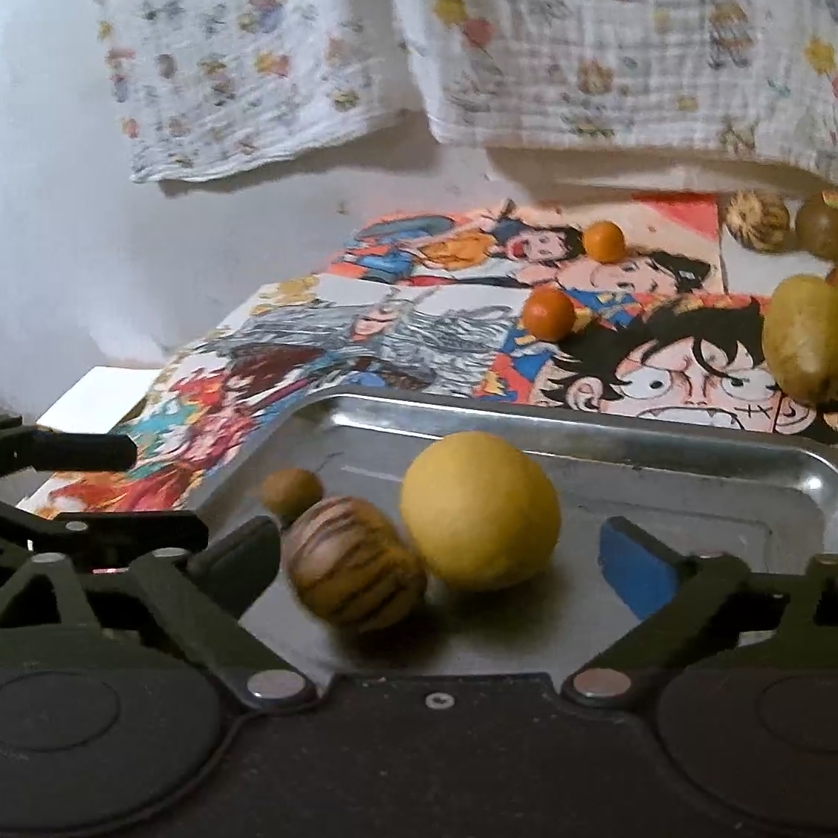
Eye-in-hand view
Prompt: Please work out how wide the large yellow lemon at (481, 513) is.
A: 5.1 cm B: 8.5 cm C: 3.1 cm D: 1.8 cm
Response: A

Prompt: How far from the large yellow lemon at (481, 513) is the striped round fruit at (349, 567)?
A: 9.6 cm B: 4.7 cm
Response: B

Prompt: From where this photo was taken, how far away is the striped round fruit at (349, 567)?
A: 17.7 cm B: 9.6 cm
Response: A

